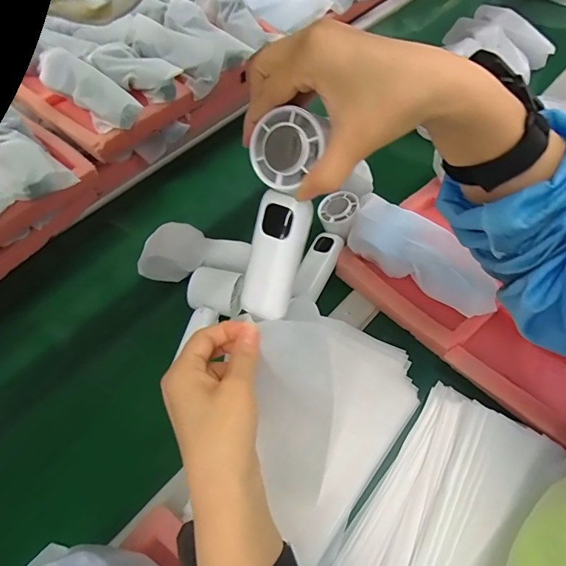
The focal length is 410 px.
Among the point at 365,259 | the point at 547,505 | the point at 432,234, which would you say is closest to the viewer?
the point at 547,505

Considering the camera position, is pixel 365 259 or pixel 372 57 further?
pixel 365 259

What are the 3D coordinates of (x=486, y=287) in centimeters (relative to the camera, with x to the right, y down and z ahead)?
(21.3, 0.4, 42.5)

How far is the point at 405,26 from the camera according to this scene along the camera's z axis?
3.377ft

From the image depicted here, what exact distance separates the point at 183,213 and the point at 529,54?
0.669 meters

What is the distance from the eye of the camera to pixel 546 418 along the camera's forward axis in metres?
0.373

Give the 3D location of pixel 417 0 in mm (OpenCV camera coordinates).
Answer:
(335, -704, 1015)

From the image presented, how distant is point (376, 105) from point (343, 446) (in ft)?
1.018

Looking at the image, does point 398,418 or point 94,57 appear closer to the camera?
point 398,418

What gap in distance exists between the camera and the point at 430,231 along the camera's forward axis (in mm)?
455

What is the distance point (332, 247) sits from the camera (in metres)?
0.507

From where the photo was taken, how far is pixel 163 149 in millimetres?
670

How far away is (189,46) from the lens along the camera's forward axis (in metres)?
0.623

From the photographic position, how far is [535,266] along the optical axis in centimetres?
31.6

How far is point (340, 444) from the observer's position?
0.401 m

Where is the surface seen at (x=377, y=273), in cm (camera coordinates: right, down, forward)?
(11.3, -1.2, 48.7)

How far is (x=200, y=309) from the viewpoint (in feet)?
1.523

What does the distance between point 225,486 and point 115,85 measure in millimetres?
560

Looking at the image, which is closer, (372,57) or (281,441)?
(372,57)

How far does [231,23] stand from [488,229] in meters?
0.635

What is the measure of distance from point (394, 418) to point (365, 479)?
67 millimetres

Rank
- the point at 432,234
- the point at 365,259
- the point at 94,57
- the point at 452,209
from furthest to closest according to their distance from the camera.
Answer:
the point at 94,57, the point at 365,259, the point at 432,234, the point at 452,209

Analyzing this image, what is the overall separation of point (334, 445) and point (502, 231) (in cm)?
24.9
